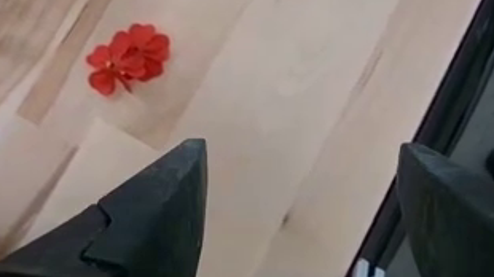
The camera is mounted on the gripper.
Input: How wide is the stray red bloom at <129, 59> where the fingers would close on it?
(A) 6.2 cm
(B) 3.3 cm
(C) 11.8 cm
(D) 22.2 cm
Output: B
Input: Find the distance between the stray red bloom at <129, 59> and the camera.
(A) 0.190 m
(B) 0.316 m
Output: B
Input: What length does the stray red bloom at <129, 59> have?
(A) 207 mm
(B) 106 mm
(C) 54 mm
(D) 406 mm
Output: C
